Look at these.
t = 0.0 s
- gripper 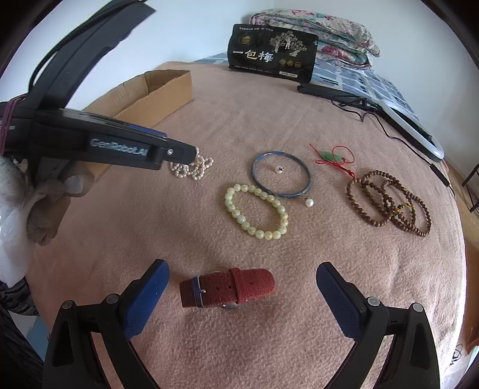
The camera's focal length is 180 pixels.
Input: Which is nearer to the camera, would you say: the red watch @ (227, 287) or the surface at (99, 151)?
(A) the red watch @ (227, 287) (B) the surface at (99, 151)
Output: (B) the surface at (99, 151)
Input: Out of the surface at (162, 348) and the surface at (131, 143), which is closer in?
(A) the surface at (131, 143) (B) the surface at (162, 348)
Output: (A) the surface at (131, 143)
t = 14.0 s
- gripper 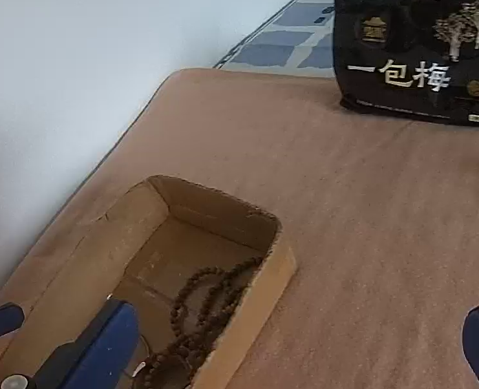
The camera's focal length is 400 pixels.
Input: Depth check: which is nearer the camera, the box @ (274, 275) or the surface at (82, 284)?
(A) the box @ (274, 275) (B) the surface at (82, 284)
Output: (A) the box @ (274, 275)
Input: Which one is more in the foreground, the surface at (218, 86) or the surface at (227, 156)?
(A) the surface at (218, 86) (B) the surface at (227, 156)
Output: (B) the surface at (227, 156)
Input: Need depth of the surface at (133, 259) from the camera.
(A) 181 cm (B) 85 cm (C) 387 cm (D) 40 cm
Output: (D) 40 cm
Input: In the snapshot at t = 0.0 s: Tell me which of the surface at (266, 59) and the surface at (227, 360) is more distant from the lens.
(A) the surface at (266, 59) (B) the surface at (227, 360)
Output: (A) the surface at (266, 59)
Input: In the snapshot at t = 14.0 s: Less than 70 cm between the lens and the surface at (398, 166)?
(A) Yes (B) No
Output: (A) Yes
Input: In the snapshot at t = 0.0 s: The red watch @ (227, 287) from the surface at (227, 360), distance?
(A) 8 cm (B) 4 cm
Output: (A) 8 cm
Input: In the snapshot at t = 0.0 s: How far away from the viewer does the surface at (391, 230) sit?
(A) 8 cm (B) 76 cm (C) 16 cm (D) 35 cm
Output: (C) 16 cm
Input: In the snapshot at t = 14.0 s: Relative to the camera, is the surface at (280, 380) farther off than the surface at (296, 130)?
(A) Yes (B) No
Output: (B) No
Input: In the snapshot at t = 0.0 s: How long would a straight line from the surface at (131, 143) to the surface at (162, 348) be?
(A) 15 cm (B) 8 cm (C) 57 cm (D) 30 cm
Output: (A) 15 cm
